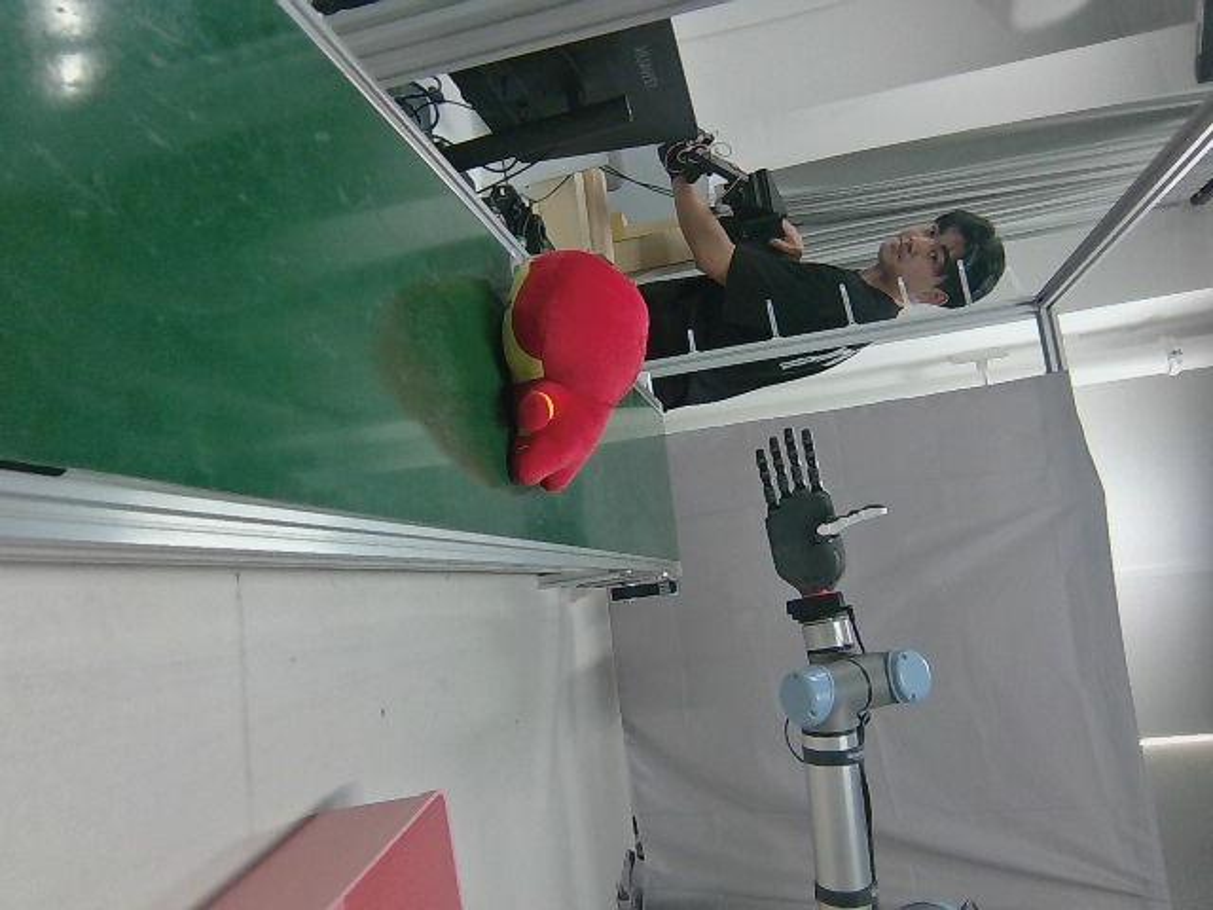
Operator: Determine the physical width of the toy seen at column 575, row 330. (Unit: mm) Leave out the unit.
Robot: 111
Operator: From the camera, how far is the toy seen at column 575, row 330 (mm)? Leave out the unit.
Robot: 676
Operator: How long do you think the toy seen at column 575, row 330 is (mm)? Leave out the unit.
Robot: 185
